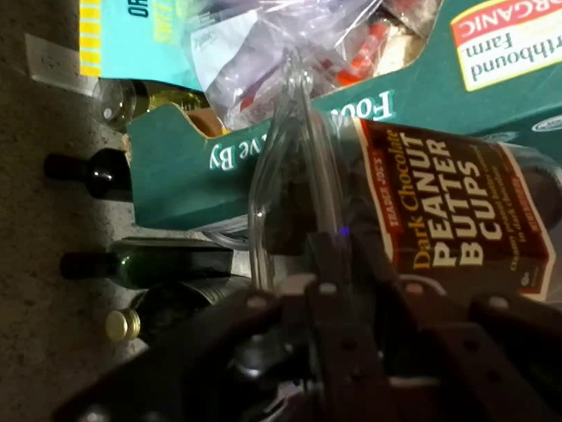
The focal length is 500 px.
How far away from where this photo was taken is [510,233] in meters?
0.20

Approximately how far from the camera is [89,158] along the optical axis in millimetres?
648

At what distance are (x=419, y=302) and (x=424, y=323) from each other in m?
0.01

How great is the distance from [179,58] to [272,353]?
18.40 inches

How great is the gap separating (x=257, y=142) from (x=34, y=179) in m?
0.34

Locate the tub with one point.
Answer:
[463, 217]

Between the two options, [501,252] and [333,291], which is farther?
[501,252]

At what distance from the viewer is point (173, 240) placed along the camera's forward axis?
2.459ft

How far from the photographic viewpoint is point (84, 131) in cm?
68.9

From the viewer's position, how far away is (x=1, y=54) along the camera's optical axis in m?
0.62

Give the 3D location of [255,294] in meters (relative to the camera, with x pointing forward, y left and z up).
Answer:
(0.121, 0.006, -0.020)

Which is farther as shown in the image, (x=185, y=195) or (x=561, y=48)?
(x=185, y=195)

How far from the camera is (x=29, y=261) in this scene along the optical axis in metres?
0.57

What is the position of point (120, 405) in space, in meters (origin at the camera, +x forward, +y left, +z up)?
(0.086, 0.028, -0.034)

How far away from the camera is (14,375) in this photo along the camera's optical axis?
1.687ft

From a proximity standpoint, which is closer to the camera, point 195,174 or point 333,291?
point 333,291

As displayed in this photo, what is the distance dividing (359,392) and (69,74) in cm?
72.8

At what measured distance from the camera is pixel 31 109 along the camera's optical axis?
630 mm
